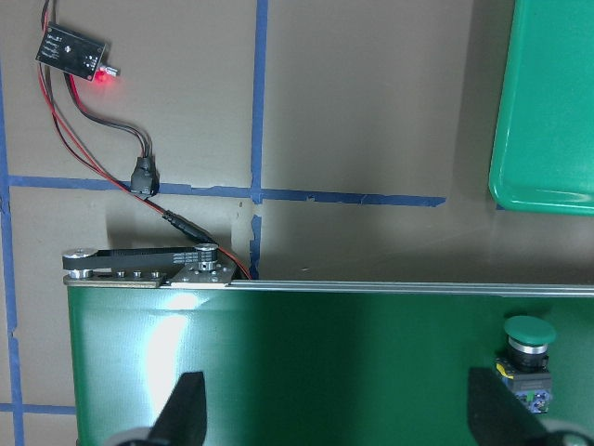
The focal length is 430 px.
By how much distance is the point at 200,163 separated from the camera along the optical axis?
410 mm

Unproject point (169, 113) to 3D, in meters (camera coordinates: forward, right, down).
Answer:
(0.401, -0.121, -0.103)

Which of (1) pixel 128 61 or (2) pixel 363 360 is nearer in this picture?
(2) pixel 363 360

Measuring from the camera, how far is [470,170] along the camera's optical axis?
1.378ft

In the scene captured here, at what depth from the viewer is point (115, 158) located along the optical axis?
0.406m

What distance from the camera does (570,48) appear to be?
1.314ft

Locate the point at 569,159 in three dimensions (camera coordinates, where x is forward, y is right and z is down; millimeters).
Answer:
(419, 263, -64)

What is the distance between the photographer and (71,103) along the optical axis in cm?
39.5

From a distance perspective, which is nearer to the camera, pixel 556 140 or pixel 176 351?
pixel 176 351

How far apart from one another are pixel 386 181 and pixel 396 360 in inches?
6.55

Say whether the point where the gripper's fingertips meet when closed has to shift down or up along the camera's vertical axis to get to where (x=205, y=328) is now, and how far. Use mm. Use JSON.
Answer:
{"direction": "down", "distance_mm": 29}

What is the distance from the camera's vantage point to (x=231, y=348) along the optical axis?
0.363m

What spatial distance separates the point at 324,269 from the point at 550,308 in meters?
0.202

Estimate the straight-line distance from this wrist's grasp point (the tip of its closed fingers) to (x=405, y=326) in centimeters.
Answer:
21.8

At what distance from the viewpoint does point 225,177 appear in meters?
0.413

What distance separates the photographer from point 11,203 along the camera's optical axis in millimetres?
410

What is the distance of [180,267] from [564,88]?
0.397 m

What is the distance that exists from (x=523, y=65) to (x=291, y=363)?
345 millimetres

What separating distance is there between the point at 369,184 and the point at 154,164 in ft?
0.678

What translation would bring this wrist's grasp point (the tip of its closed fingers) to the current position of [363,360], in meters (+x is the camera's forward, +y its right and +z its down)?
(0.206, 0.042, 0.058)

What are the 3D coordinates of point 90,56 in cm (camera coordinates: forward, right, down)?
(37.6, -18.3, -14.8)

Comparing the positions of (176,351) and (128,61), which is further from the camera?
(128,61)

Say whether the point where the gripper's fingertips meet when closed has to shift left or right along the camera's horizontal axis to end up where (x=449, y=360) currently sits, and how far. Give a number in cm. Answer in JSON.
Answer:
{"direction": "right", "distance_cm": 11.6}

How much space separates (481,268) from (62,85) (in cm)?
43.9

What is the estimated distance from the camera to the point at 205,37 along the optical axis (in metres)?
0.390
